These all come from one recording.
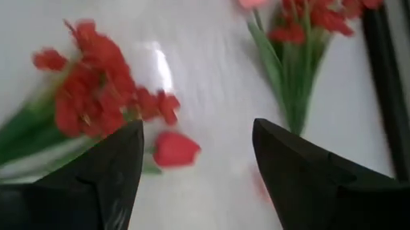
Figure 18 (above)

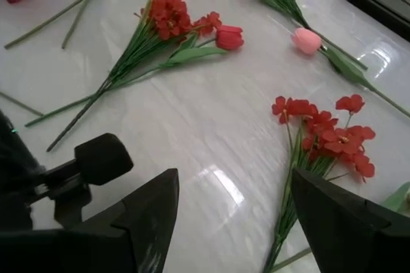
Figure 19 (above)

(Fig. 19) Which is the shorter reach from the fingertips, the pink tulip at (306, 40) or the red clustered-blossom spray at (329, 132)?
red clustered-blossom spray
